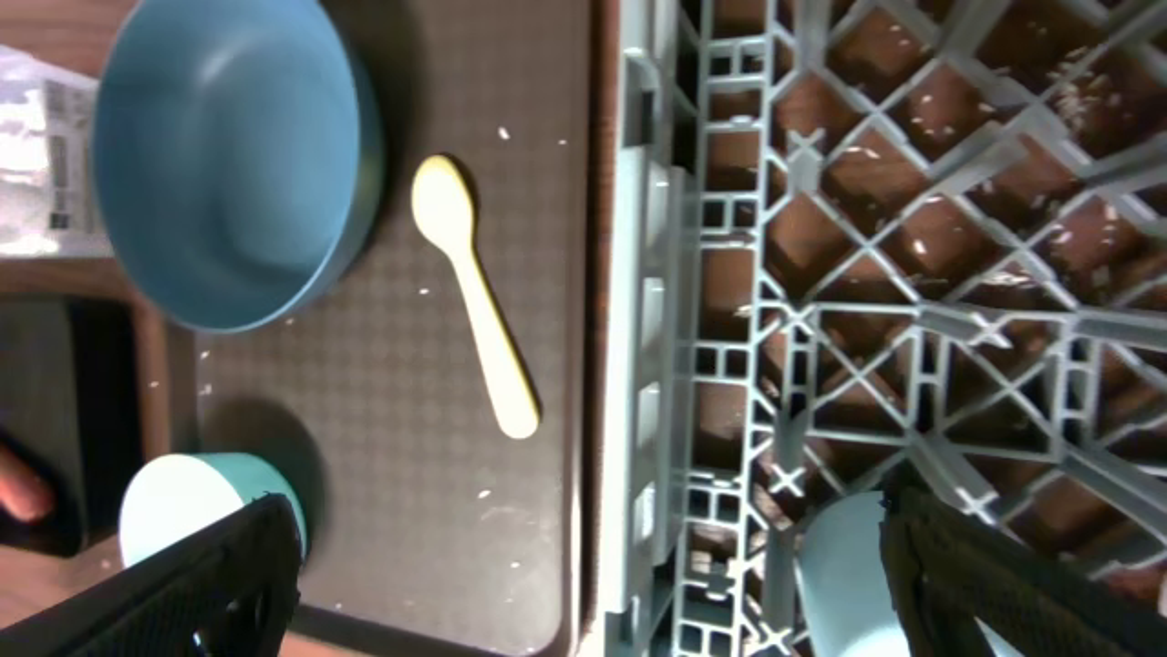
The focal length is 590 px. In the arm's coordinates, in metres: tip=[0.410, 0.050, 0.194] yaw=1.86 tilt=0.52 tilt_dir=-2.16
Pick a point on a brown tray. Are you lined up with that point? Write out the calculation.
Brown tray: pixel (341, 391)
Spot straight below the gripper: (720, 387)
Gap right in the picture: about -0.227 m
Gap up in the picture: about -0.016 m
Picture right, in the arm's axes = (cos(yaw), sin(yaw)) = (cos(1.86), sin(1.86)) = (-0.285, 0.958)
Picture up, in the arm's axes = (-sin(yaw), cos(yaw)) = (-0.958, -0.285)
Move = gap right * picture right + gap up * picture up = -0.227 * (-0.285, 0.958) + (-0.016) * (-0.958, -0.285) = (0.080, -0.213) m
Goal = tip + move = (0.410, 0.050) + (0.080, -0.213) = (0.490, -0.163) m
Distance to move = sqrt(0.080^2 + (-0.213)^2) = 0.228 m
Lined up (within 0.02 m)? 0.228 >= 0.02, so no
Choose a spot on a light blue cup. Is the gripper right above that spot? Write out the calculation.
Light blue cup: pixel (241, 157)
Spot straight below the gripper: (720, 387)
Gap right in the picture: about -0.299 m
Gap up in the picture: about 0.131 m
Picture right, in the arm's axes = (cos(yaw), sin(yaw)) = (cos(1.86), sin(1.86)) = (-0.285, 0.958)
Picture up, in the arm's axes = (-sin(yaw), cos(yaw)) = (-0.958, -0.285)
Move = gap right * picture right + gap up * picture up = -0.299 * (-0.285, 0.958) + 0.131 * (-0.958, -0.285) = (-0.040, -0.324) m
Goal = tip + move = (0.410, 0.050) + (-0.040, -0.324) = (0.370, -0.274) m
Distance to move = sqrt((-0.040)^2 + (-0.324)^2) = 0.326 m
Lined up (within 0.02 m)? 0.326 >= 0.02, so no
